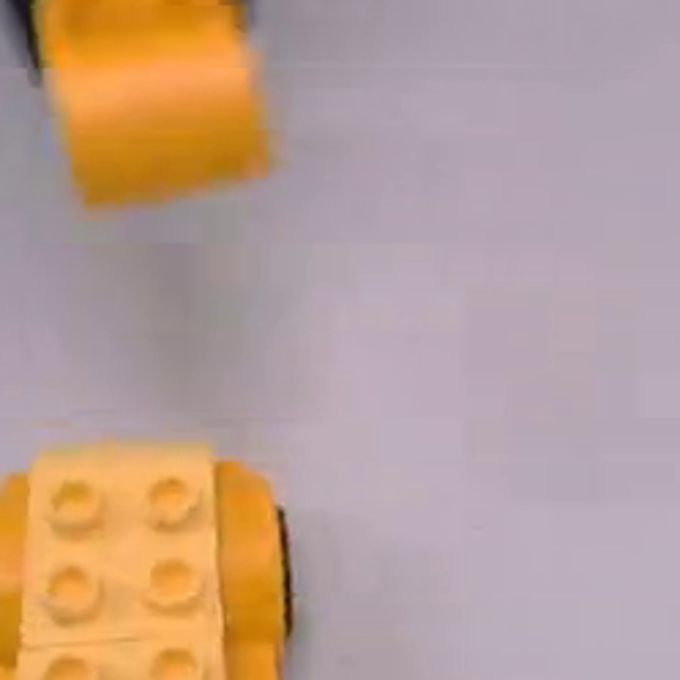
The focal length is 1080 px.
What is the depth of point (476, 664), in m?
0.22
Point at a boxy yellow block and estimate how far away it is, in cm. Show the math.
Location: (148, 64)
Opposite edges: (51, 90), (247, 41)
Apparent size = √((247 - 51)² + (90 - 41)²) = 202 px
Physical size ≈ 3.3 cm
Depth = focal length × physical size / apparent size = 1080 × 3.3 / 202 = 17.6 cm
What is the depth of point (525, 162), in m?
0.33
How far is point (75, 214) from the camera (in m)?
0.29
